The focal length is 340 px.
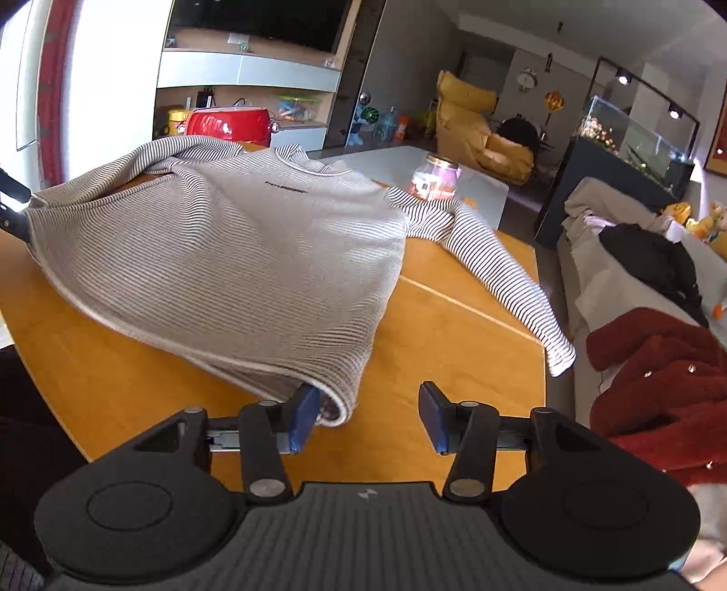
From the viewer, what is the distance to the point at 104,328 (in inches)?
6.76

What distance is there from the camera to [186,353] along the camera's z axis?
0.537 feet

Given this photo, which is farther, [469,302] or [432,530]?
[469,302]

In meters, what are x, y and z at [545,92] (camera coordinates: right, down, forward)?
(3.008, -3.655, 4.261)

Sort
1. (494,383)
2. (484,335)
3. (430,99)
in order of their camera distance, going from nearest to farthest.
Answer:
1. (494,383)
2. (484,335)
3. (430,99)

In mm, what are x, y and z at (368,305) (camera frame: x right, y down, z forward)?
(1, -3, 236)

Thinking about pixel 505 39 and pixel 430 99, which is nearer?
pixel 505 39

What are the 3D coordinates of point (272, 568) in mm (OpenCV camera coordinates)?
(-15, 40, 40)

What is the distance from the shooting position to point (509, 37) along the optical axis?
389.4 cm

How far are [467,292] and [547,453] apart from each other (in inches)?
10.50

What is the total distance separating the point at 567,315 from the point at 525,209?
6.441 feet

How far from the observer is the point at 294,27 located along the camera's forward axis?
5.647 feet

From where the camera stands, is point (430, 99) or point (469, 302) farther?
point (430, 99)

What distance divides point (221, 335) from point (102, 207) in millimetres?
238

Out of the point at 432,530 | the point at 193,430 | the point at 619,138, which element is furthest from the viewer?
the point at 619,138

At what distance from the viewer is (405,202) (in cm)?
40.1

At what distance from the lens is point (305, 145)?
247.6cm

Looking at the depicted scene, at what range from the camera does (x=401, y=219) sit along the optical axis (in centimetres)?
36.1

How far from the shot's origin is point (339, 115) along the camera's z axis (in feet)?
8.834

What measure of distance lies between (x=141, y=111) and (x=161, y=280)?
5.313ft

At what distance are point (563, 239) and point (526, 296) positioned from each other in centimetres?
205.4

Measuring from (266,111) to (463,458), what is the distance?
38.62 inches

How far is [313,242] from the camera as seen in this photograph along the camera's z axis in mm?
297
